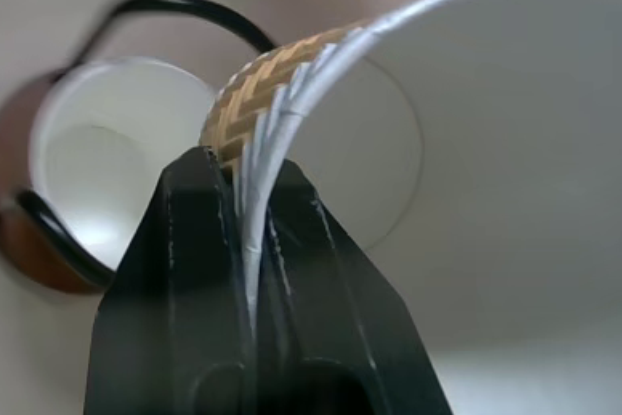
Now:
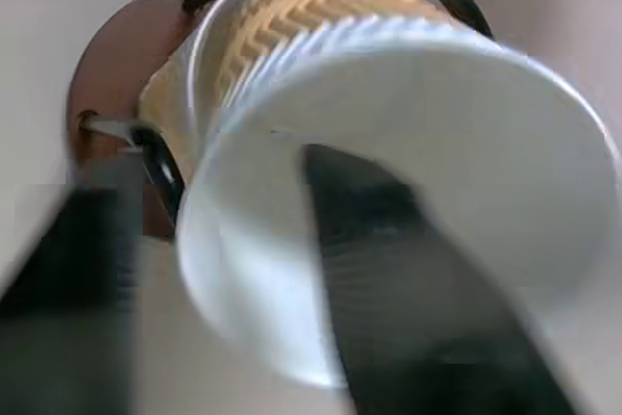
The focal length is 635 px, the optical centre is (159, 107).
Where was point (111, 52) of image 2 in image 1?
[3, 142]
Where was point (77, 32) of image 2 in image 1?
out of view
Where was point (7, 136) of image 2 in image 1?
out of view
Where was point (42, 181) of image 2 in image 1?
out of view
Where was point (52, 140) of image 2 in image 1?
out of view
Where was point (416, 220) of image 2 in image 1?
on the gripper
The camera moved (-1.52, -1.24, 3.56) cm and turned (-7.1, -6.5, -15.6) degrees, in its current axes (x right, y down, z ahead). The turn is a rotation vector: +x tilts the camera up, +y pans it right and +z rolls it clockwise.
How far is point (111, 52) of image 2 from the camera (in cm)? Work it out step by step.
In image 1: (3, 142)
Lens distortion: small
Without the rotation = (3, 142) rotated by (7.1, 6.5, 15.6) degrees = (83, 31)
Shift in x = 83 − 111 = -28 px
Pixels from centre = 83 − 159 = -76 px
Depth = (focal length × move right − pixels from centre × move ahead) ÷ shift = (635 × (-1.52) − (-76) × 3.56) ÷ (-28) = (-965.2 − (-270.56)) ÷ (-28) = -694.64 ÷ (-28) = 24.8 cm
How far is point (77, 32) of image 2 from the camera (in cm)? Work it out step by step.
In image 1: out of view, so can't triangulate
Depth ≈ 25.4 cm
